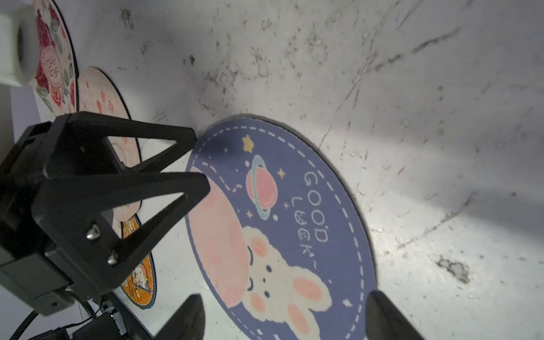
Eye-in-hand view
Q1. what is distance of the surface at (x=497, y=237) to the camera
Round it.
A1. Looks like 10 cm.

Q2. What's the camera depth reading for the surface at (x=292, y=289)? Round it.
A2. The depth is 19 cm.

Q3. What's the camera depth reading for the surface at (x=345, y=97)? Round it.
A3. Around 13 cm.

